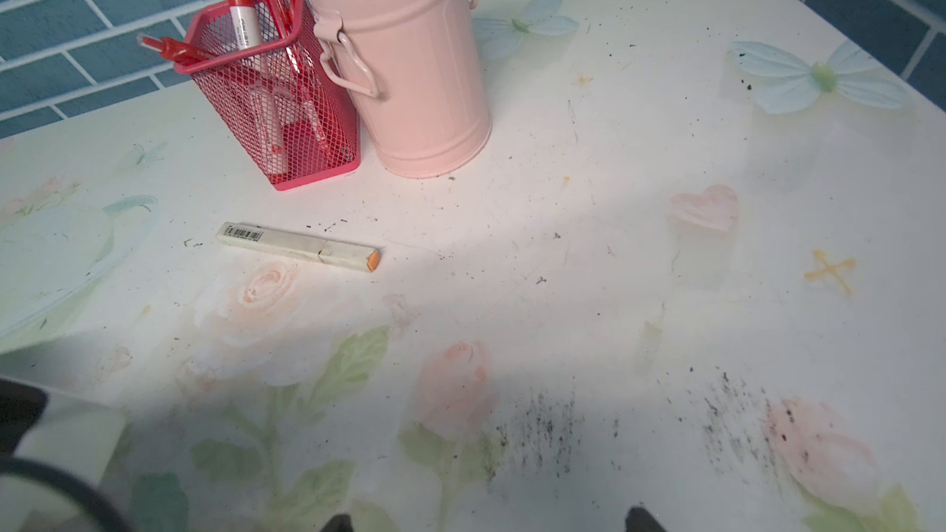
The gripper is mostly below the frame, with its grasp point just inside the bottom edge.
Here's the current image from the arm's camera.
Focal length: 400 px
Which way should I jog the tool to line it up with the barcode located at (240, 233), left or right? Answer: left
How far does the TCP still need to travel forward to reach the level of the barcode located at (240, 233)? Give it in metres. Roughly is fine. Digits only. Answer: 0.22
